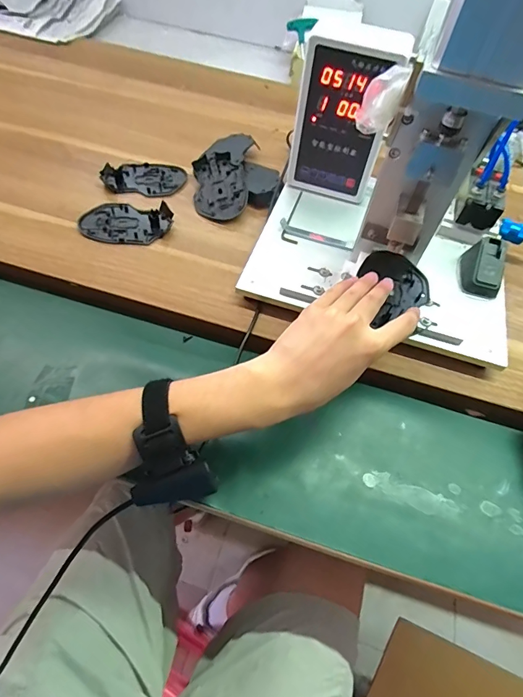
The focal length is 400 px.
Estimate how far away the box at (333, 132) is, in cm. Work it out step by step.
Edges: (367, 24), (323, 195)
True size ≈ 21.3 cm
Apparent size = √((367 − 323)² + (195 − 24)²) = 177 px
Distance = focal length × true size ÷ apparent size = 400 × 21.3 ÷ 177 = 48.1 cm
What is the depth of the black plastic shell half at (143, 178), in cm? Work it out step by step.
Edges: (99, 175), (185, 183)
True size ≈ 12.6 cm
Apparent size = √((185 − 99)² + (183 − 175)²) = 86 px
Distance = focal length × true size ÷ apparent size = 400 × 12.6 ÷ 86 = 58.6 cm
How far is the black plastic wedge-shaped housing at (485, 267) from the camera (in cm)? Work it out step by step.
Edges: (486, 235), (485, 299)
True size ≈ 7.6 cm
Apparent size = √((486 − 485)² + (299 − 235)²) = 64 px
Distance = focal length × true size ÷ apparent size = 400 × 7.6 ÷ 64 = 47.5 cm
